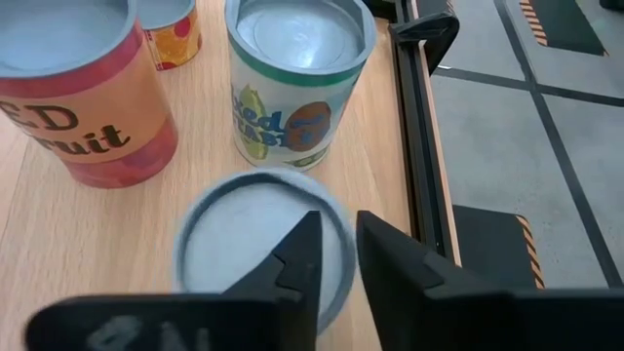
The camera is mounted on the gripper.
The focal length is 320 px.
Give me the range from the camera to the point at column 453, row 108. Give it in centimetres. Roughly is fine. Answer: It's about 141 cm away.
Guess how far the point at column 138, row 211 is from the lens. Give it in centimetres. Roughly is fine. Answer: Around 16 cm.
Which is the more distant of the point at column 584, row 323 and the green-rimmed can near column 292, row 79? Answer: Looks like the green-rimmed can near column 292, row 79.
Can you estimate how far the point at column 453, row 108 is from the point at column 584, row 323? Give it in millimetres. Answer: Somewhere around 1539 mm.
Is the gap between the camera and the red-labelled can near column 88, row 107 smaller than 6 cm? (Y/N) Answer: N.
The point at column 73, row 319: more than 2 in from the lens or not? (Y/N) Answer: N.
